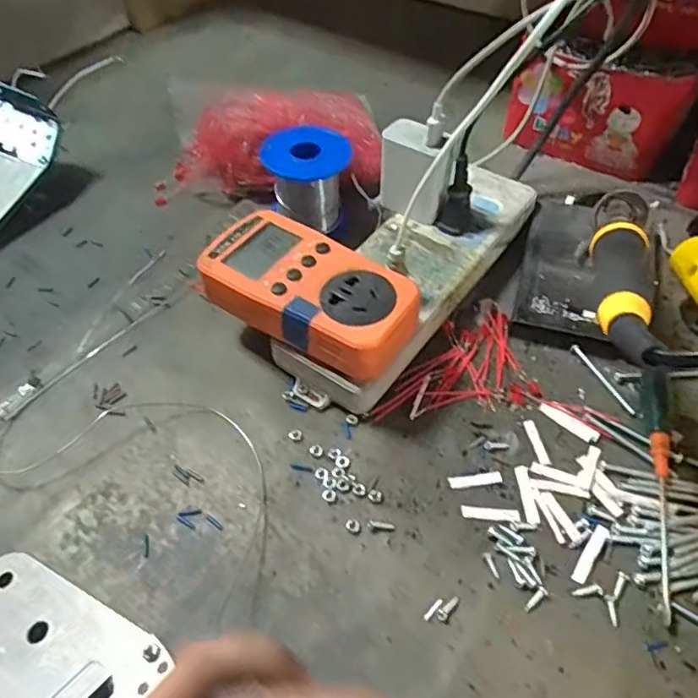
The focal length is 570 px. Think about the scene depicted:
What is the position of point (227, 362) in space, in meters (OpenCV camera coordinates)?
(-0.079, 0.009, 0.375)

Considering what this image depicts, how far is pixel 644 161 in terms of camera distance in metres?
0.47

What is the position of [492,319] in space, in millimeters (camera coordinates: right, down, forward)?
(97, -20, 388)

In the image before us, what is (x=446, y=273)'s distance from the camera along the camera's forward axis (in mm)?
380

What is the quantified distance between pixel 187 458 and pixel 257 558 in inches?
2.99

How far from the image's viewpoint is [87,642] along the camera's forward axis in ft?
0.83

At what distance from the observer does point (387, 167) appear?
15.71 inches

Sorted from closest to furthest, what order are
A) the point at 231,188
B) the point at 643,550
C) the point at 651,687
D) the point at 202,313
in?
the point at 651,687, the point at 643,550, the point at 202,313, the point at 231,188

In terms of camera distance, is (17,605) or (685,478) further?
(685,478)

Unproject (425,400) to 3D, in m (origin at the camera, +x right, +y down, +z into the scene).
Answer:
(0.047, 0.031, 0.350)

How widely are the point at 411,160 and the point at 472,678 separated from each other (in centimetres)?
30.1

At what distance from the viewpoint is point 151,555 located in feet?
0.98

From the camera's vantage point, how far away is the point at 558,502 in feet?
1.02

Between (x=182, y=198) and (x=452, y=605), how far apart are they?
14.66 inches

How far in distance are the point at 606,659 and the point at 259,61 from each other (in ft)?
2.13

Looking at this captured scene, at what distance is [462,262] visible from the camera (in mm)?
386

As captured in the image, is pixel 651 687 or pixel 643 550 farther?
pixel 643 550

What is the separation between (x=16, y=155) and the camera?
45.8cm

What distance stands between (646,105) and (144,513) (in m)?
0.45

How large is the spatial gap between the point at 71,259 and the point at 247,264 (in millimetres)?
182

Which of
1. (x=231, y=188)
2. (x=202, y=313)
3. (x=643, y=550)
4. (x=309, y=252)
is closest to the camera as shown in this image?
(x=643, y=550)

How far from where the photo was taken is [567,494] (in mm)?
313

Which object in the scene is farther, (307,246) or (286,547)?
(307,246)
